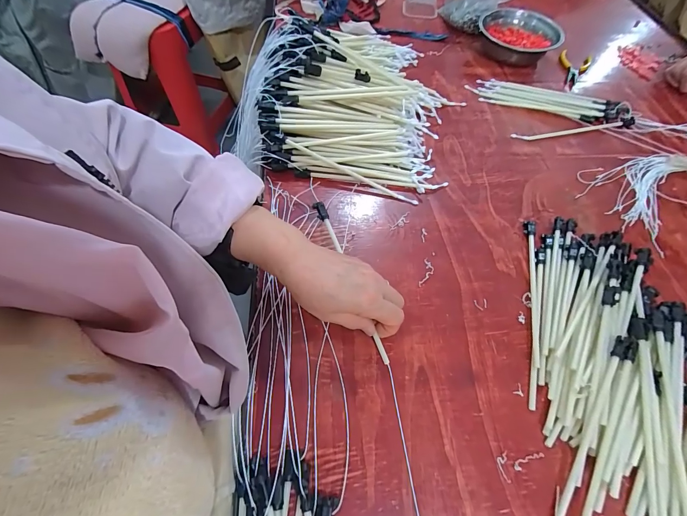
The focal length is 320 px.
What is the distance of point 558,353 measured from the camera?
33.6cm

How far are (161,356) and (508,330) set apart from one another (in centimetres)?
34.7

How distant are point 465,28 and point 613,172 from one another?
455 mm

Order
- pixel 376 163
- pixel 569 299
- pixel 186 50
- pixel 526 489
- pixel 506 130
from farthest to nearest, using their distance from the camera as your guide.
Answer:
pixel 186 50 > pixel 506 130 > pixel 376 163 > pixel 569 299 > pixel 526 489

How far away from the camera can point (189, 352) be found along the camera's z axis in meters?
0.17

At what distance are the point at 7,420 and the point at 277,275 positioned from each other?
0.633 feet

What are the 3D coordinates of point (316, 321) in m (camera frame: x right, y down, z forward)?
(-0.030, 0.071, 0.357)

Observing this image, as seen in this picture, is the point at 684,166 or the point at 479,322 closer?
the point at 479,322

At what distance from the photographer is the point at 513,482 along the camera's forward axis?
0.945 ft

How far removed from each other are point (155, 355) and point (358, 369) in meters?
0.21

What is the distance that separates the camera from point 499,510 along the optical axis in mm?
278

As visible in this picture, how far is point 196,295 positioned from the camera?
196mm

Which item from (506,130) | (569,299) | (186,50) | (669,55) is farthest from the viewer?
(186,50)

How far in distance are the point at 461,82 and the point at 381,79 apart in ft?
0.73

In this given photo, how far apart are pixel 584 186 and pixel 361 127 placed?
0.35 m

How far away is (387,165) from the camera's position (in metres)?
0.47

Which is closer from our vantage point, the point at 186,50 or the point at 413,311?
the point at 413,311

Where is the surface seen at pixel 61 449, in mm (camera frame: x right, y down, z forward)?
(-119, 81, 134)

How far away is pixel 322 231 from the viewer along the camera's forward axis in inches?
16.91

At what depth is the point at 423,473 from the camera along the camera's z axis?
288 millimetres

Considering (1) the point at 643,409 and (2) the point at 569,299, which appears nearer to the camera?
(1) the point at 643,409

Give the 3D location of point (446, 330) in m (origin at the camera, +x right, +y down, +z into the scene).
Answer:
(0.117, 0.083, 0.362)

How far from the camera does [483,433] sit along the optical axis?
1.010 feet
